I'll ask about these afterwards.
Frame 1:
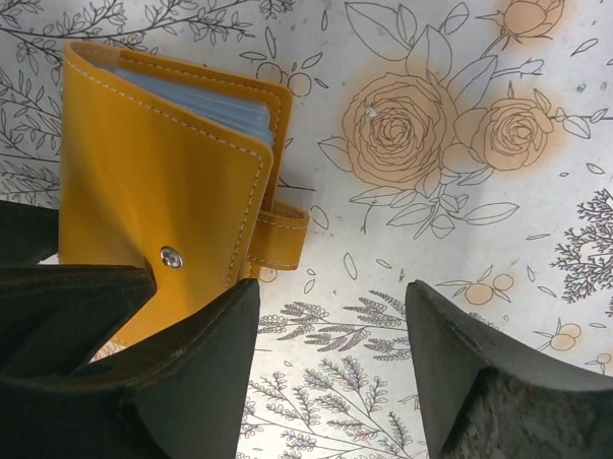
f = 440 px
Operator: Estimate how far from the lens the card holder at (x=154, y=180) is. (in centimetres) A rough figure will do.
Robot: 13 cm
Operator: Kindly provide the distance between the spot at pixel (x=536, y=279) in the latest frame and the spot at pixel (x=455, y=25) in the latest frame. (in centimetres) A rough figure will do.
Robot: 10 cm
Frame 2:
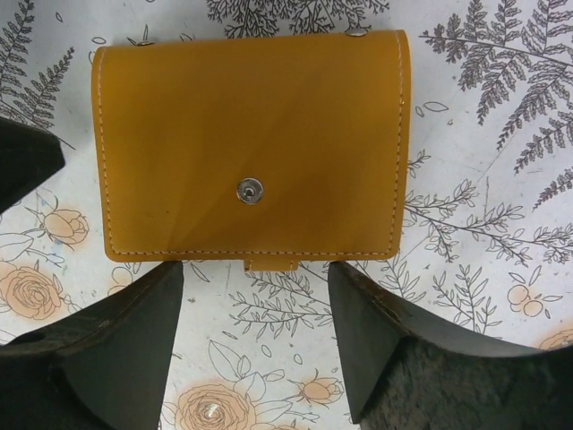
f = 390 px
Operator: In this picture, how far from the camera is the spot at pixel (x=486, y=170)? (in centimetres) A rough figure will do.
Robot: 16 cm
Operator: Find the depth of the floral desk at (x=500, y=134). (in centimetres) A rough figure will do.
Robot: 15 cm
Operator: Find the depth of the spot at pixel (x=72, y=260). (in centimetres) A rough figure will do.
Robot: 16 cm
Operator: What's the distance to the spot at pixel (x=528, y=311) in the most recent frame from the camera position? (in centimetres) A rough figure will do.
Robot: 18 cm
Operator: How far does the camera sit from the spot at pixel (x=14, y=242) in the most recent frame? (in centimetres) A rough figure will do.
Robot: 16 cm
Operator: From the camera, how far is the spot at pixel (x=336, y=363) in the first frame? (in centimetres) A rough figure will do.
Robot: 20 cm
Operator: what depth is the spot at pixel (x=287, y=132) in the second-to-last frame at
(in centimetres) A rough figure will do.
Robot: 16 cm
